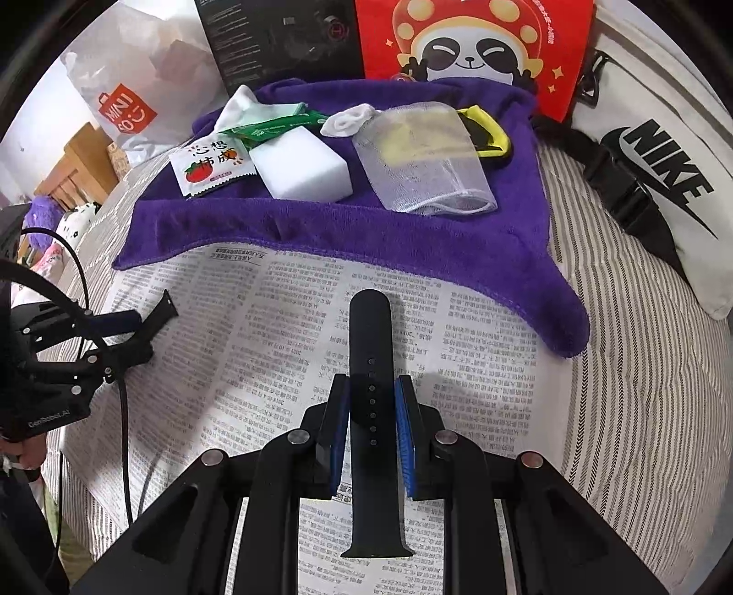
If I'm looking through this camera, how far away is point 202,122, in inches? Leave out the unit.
9.2
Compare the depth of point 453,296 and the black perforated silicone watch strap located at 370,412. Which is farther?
point 453,296
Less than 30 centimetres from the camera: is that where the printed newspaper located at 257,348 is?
yes
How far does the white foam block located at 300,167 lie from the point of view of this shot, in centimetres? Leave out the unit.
16.5
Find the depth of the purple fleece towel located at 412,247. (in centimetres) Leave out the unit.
14.4
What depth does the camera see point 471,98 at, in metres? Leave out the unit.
0.203
